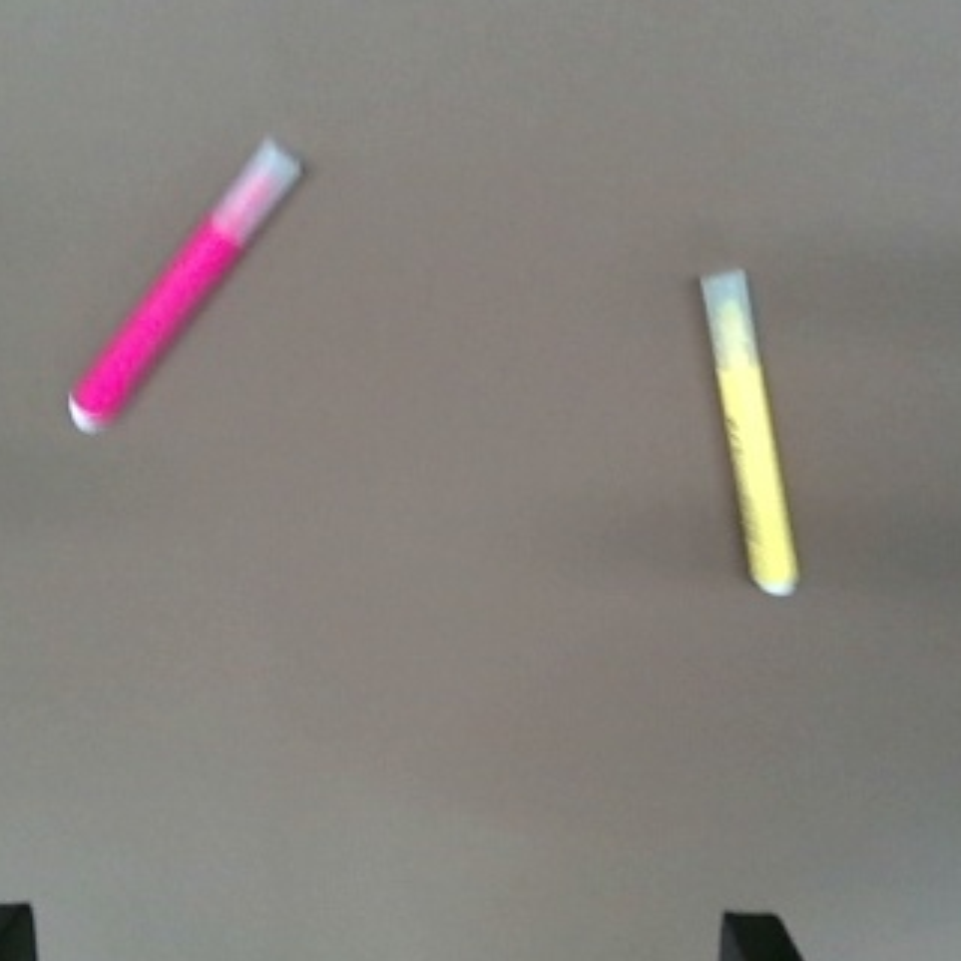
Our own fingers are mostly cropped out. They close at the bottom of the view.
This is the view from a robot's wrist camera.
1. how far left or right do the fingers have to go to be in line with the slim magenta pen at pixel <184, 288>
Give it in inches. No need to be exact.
It comes to 4 inches left.
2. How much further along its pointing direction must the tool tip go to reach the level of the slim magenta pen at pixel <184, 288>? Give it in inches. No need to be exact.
Approximately 11 inches.
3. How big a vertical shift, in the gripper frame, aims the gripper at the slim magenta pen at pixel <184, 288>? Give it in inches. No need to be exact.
Approximately 4 inches up.
